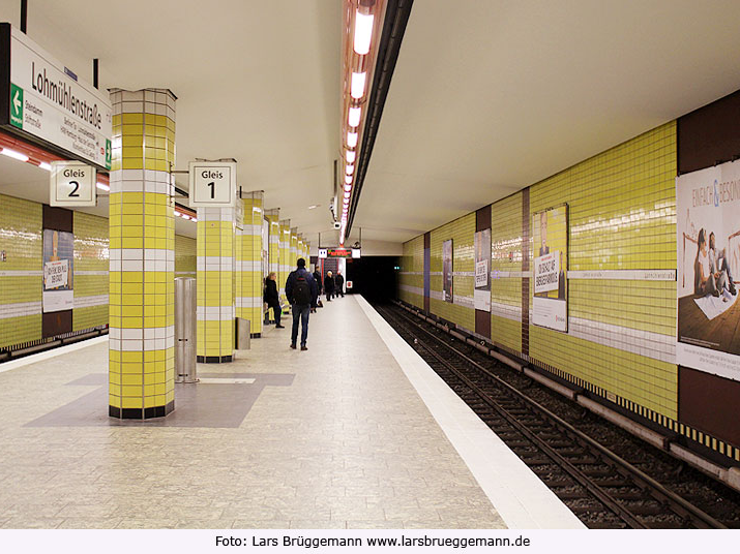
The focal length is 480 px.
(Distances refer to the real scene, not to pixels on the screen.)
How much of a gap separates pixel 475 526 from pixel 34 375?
648cm

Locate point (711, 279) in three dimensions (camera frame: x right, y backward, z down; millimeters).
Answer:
(3121, -4480, 24)

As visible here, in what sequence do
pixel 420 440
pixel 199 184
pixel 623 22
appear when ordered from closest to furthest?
1. pixel 623 22
2. pixel 420 440
3. pixel 199 184

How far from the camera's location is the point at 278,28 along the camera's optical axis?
3.82 meters

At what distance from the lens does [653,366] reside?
5.37 m

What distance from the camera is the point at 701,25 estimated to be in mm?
3125

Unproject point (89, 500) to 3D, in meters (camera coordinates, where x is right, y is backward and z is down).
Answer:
(-1.76, -2.99, 1.40)

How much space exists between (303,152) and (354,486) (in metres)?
6.07

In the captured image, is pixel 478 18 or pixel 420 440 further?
pixel 420 440

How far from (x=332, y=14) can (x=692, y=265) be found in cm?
403

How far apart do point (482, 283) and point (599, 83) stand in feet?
26.9

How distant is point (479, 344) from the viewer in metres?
12.1

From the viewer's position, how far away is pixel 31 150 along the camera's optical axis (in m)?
5.35

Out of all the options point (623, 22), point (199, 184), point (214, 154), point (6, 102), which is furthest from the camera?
point (214, 154)

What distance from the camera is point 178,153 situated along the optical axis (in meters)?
7.63

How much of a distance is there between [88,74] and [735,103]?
573cm

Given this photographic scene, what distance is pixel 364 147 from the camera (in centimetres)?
707

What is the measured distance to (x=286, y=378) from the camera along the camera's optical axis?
6694mm

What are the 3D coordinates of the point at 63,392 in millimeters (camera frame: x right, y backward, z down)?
(-3683, -5745, 1387)

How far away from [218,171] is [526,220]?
5851mm

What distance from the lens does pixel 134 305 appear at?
474cm

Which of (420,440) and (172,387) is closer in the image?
(420,440)

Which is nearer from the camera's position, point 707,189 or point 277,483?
point 277,483
